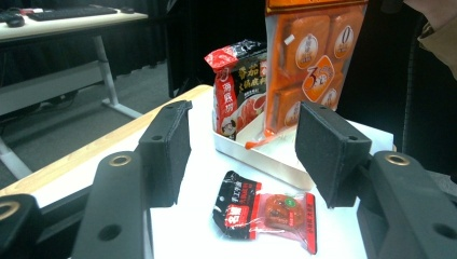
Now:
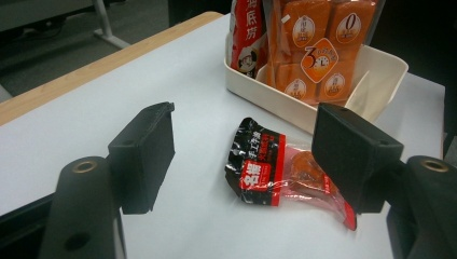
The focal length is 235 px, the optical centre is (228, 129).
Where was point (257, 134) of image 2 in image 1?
[238, 183]
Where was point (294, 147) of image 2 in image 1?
[268, 191]
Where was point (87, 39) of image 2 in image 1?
[96, 108]
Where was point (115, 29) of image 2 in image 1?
[121, 98]
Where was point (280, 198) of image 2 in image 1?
[256, 232]
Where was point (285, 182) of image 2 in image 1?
[259, 219]
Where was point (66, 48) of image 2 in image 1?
[76, 117]
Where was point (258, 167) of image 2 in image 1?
[239, 209]
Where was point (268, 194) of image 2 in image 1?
[247, 230]
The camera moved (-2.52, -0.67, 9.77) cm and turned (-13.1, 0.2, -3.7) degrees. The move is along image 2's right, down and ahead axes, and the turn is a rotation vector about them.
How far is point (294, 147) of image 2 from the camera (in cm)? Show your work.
In image 1: (268, 191)
Lens distortion: small
With the camera's turn undone = (268, 191) rotated by (13.1, -0.2, 3.7) degrees = (264, 138)
Parallax in x = 264 - 294 = -30 px
Pixels from centre = 264 - 228 = 36 px
Depth = (focal length * move right - pixels from centre * move ahead) / parallax = (235 * (-2.52) - 36 * 9.77) / (-30) = (-592.2 - 351.72) / (-30) = -943.92 / (-30) = 31.5 cm
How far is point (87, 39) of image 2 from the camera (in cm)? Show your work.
In image 1: (96, 108)
Lens distortion: small
With the camera's turn undone = (96, 108) rotated by (13.1, -0.2, 3.7) degrees = (91, 42)
Parallax in x = 91 - 87 = 4 px, too small to triangulate
Depth by eye ≈ 176.4 cm
